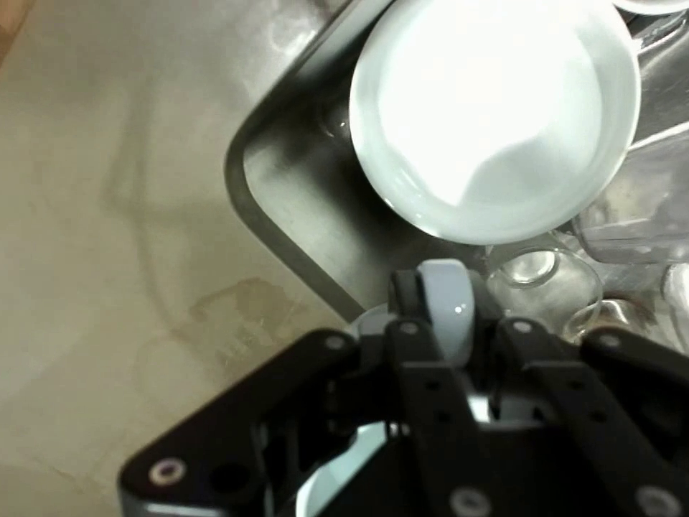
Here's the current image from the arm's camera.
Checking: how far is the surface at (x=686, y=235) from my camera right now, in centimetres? 29.2
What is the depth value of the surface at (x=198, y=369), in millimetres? 289
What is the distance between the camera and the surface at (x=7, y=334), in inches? 12.2
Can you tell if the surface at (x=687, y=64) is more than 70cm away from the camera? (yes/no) no
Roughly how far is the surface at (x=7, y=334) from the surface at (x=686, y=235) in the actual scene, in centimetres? 39.2
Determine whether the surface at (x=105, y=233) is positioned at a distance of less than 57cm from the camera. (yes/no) yes
